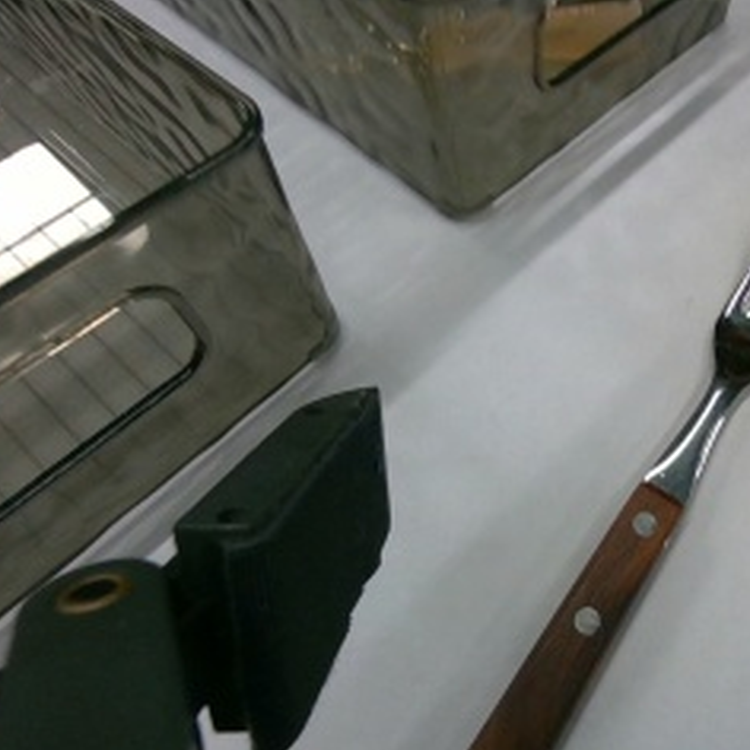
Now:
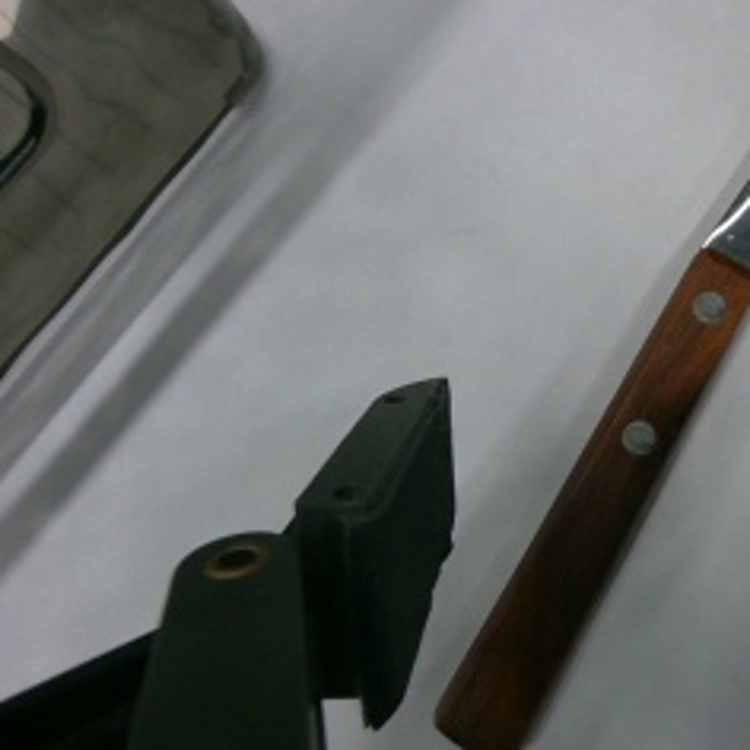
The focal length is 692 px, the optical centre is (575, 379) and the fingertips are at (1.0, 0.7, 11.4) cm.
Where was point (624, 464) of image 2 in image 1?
[575, 643]
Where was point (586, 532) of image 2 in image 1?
[540, 699]
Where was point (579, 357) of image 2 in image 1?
[546, 559]
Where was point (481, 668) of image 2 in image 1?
out of view
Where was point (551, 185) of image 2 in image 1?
[533, 431]
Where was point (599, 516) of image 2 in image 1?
[552, 685]
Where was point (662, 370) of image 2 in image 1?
[608, 568]
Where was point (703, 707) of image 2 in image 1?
out of view
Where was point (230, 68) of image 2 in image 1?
[315, 336]
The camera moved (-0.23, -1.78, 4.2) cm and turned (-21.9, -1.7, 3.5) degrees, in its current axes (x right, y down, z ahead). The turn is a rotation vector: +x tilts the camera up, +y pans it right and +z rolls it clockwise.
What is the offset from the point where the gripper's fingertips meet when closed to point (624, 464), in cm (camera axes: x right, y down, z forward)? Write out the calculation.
Same point in image 1: (575, 643)
Lens distortion: small
Without the rotation = (575, 643) rotated by (21.9, 1.7, -3.5) degrees = (602, 366)
Disparity in y = 366 - 464 = -98 px
Pixels from centre = 366 - 379 = -13 px
Depth = (focal length * move down - pixels from centre * move ahead) / disparity = (692 * (-1.78) - (-13) * 4.2) / (-98) = (-1231.76 - (-54.6)) / (-98) = -1177.16 / (-98) = 12.0 cm
Right of the camera = (x - centre x) * depth / focal length = (624 - 575) * 12.0 / 692 = 0.8 cm
Down from the camera = (y - centre y) * depth / focal length = (464 - 379) * 12.0 / 692 = 1.5 cm
Offset = (right, down, depth) - fingertips = (0.8, 1.5, 12.0) - (1.0, 0.7, 11.4) = (-0.2, 0.8, 0.6) cm
Between the fingers? yes
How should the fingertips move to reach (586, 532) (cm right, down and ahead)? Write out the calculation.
Same point in image 1: (540, 699)
Lens distortion: small
Without the rotation = (540, 699) rotated by (21.9, 1.7, -3.5) degrees = (573, 415)
Disparity in y = 415 - 532 = -117 px
Pixels from centre = 415 - 379 = 36 px
Depth = (focal length * move down - pixels from centre * move ahead) / disparity = (692 * (-1.78) - 36 * 4.2) / (-117) = (-1231.76 - 151.2) / (-117) = -1382.96 / (-117) = 11.8 cm
Right of the camera = (x - centre x) * depth / focal length = (586 - 575) * 11.8 / 692 = 0.2 cm
Down from the camera = (y - centre y) * depth / focal length = (532 - 379) * 11.8 / 692 = 2.6 cm
Offset = (right, down, depth) - fingertips = (0.2, 2.6, 11.8) - (1.0, 0.7, 11.4) = (-0.8, 1.9, 0.4) cm
Between the fingers? no
